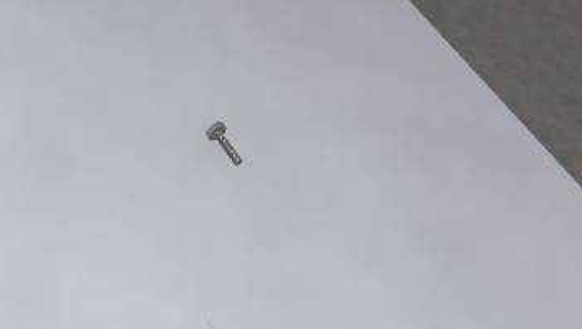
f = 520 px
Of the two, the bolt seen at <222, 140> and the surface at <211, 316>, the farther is the bolt seen at <222, 140>.
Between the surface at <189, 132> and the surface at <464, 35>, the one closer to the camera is the surface at <189, 132>.
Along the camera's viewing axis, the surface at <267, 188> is 234 mm out.
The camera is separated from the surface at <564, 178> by 294 mm.
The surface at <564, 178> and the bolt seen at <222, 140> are 188 mm apart.
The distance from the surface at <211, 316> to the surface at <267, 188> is 66 mm.
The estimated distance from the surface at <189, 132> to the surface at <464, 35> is 1953 mm.
